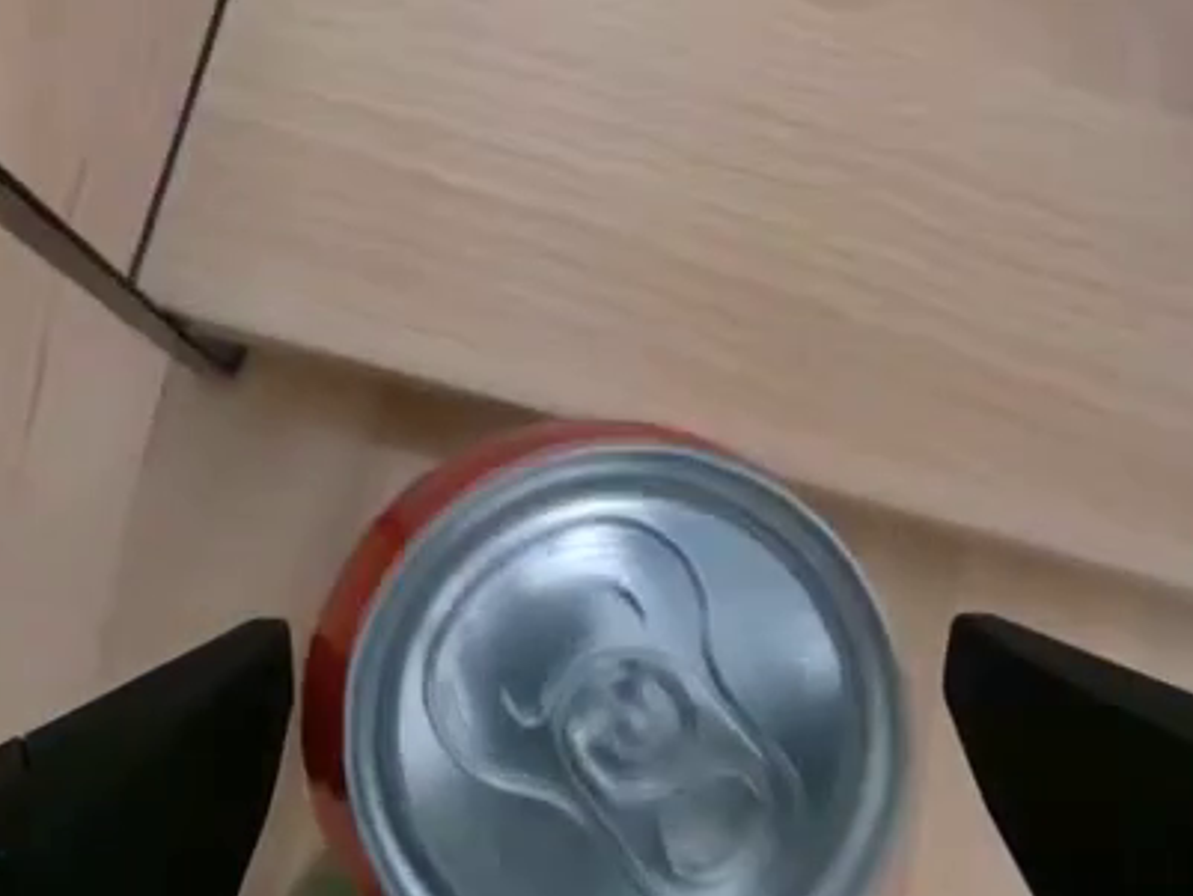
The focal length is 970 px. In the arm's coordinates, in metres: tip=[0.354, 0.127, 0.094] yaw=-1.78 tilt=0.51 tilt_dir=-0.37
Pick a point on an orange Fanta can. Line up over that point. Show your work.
Orange Fanta can: pixel (620, 721)
Where the gripper would land: (634, 650)
Offset right in the picture ≈ -0.004 m
Offset up in the picture ≈ -0.007 m
Picture right, in the arm's axes = (cos(yaw), sin(yaw)) = (cos(-1.78), sin(-1.78)) = (-0.208, -0.978)
Picture up, in the arm's axes = (-sin(yaw), cos(yaw)) = (0.978, -0.208)
Move = offset right × picture right + offset up × picture up = -0.004 × (-0.208, -0.978) + (-0.007) × (0.978, -0.208) = (-0.006, 0.005) m
Target = tip + move = (0.354, 0.127) + (-0.006, 0.005) = (0.348, 0.132) m
Distance to move = √((-0.006)² + 0.005²) = 0.008 m
Lined up to begin with (within 0.02 m)? 0.008 < 0.02, so yes
